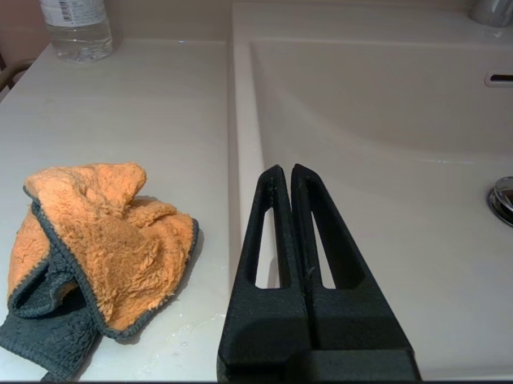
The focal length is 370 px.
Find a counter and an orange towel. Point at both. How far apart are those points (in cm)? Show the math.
Counter: at (130, 99), depth ≈ 38.0 cm
Orange towel: at (101, 240), depth ≈ 17.5 cm
Difference in the image plane ≈ 13.3 cm
Depth difference = 38.0 - 17.5 = 20.5 cm
Straight-line distance = sqrt(difference in the image plane^2 + depth difference^2) = sqrt(13.3^2 + 20.5^2) = 24.4 cm
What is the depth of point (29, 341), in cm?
17.2
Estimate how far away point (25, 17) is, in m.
0.481
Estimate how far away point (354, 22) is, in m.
0.371
